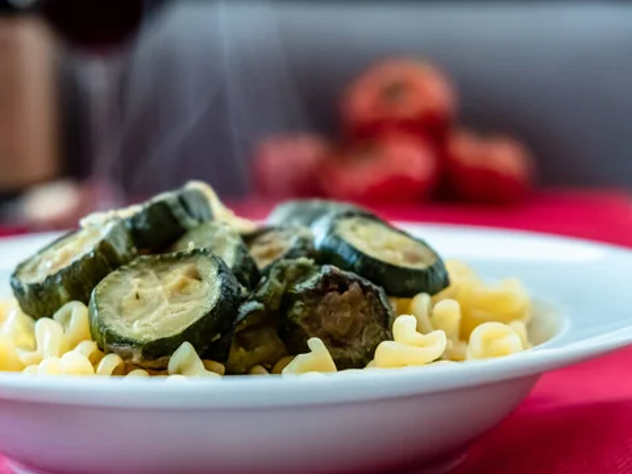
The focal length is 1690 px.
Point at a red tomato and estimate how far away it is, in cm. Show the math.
Position in the image: (382, 171)
Edges: (320, 179), (436, 165)
Size in the image = sqrt((436 - 320)**2 + (179 - 165)**2) = 117 px
True size ~ 6.6 cm
Depth = focal length * true size / size in the image = 1690 * 6.6 / 117 = 95.3 cm
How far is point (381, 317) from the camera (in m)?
0.438
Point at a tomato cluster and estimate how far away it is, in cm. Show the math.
Position in the image: (396, 146)
Edges: (254, 152), (523, 146)
Size in the image = sqrt((523 - 254)**2 + (152 - 146)**2) = 269 px
True size ~ 15.9 cm
Depth = focal length * true size / size in the image = 1690 * 15.9 / 269 = 99.9 cm
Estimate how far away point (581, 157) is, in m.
1.224
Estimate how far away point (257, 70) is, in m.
1.225
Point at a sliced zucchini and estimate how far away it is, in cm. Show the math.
Position in the image: (163, 306)
Edges: (91, 329), (238, 283)
Size in the image = sqrt((238 - 91)**2 + (329 - 283)**2) = 154 px
True size ~ 3.9 cm
Depth = focal length * true size / size in the image = 1690 * 3.9 / 154 = 42.8 cm
